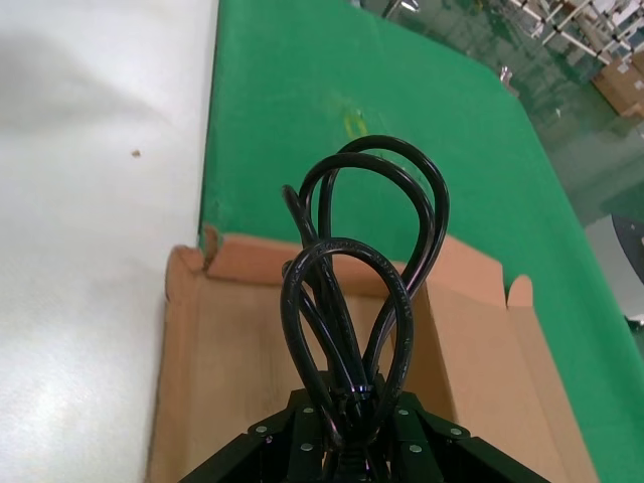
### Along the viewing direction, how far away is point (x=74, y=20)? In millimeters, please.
It's roughly 376 millimeters from the lens.

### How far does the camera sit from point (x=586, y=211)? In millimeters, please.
The depth is 2649 millimeters.

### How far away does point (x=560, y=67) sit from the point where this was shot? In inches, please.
Maybe 152.9 inches.

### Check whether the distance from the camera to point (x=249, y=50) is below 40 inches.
Yes.

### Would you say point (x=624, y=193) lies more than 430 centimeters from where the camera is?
No.

